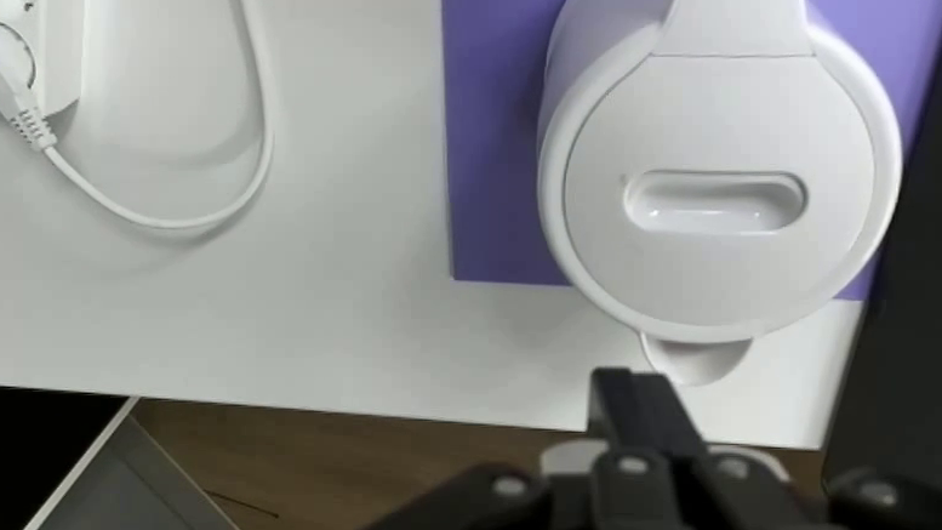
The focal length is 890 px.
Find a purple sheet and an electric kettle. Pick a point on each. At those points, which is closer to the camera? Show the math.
Purple sheet: pixel (489, 146), depth ~ 49.2 cm
Electric kettle: pixel (724, 117), depth ~ 28.6 cm
Depths: 28.6 < 49.2
Closer: electric kettle
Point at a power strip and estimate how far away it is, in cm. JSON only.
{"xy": [68, 1], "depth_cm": 46.6}
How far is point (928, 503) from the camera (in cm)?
11.8
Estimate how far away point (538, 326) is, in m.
0.548
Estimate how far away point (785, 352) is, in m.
0.535
